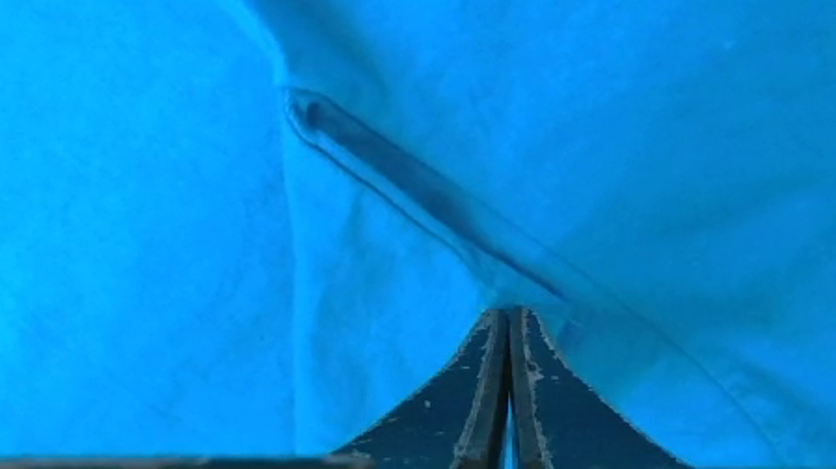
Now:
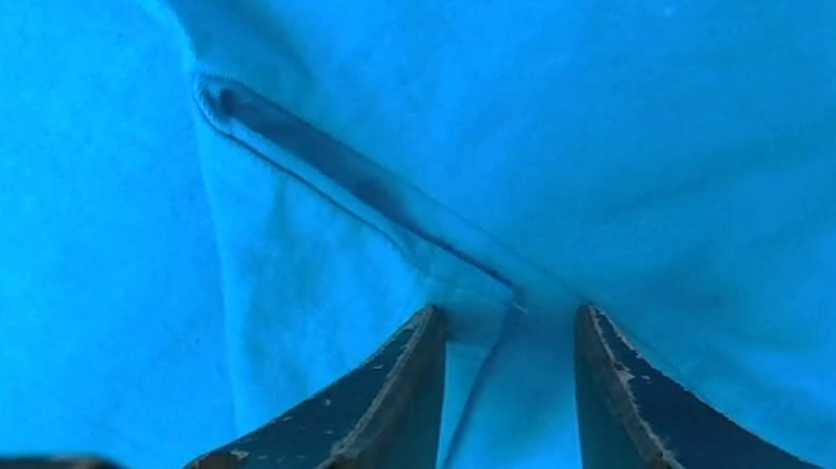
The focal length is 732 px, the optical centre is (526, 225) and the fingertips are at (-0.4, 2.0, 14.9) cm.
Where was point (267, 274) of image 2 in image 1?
[338, 277]
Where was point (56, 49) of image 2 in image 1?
[151, 58]
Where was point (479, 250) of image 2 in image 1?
[537, 264]
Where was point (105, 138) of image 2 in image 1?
[190, 142]
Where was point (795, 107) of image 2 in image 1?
out of view
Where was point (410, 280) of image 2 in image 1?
[474, 291]
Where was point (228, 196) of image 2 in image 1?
[308, 202]
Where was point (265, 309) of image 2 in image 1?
[333, 310]
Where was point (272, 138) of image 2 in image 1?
[353, 151]
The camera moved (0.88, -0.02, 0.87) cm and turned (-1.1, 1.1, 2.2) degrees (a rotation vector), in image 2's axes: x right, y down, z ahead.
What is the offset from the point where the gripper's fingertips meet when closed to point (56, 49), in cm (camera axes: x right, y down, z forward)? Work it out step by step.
Same point in image 1: (151, 58)
Lens distortion: small
Without the rotation = (151, 58) rotated by (1.1, -1.1, -2.2) degrees = (125, 56)
Disparity in x = 125 − 56 = 69 px
Pixels from centre = 125 − 526 = -401 px
Depth = (focal length × move right − pixels from centre × move ahead) ÷ disparity = (732 × 0.88 − (-401) × 0.87) ÷ 69 = (644.16 − (-348.87)) ÷ 69 = 993.03 ÷ 69 = 14.4 cm
Right of the camera ≈ -9.4 cm
Down from the camera ≈ -3.5 cm
From the fingertips = (right, down, depth) − fingertips = (-9.4, -3.5, 14.4) − (-0.4, 2.0, 14.9) = (-9.0, -5.5, -0.5) cm
Would the fingertips close on that exact spot? no
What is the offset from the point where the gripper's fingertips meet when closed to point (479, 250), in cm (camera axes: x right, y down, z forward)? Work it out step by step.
Same point in image 1: (537, 264)
Lens distortion: small
Without the rotation = (537, 264) rotated by (1.1, -1.1, -2.2) degrees = (524, 250)
Disparity in x = 524 − 479 = 45 px
Pixels from centre = 524 − 526 = -2 px
Depth = (focal length × move right − pixels from centre × move ahead) ÷ disparity = (732 × 0.88 − (-2) × 0.87) ÷ 45 = (644.16 − (-1.74)) ÷ 45 = 645.9 ÷ 45 = 14.4 cm
Right of the camera = (x − centre x) × depth ÷ focal length = (479 − 526) × 14.4 ÷ 732 = -0.9 cm
Down from the camera = (y − centre y) × depth ÷ focal length = (250 − 225) × 14.4 ÷ 732 = 0.5 cm
From the fingertips = (right, down, depth) − fingertips = (-0.9, 0.5, 14.4) − (-0.4, 2.0, 14.9) = (-0.5, -1.5, -0.5) cm
Would the fingertips close on that exact spot? maybe
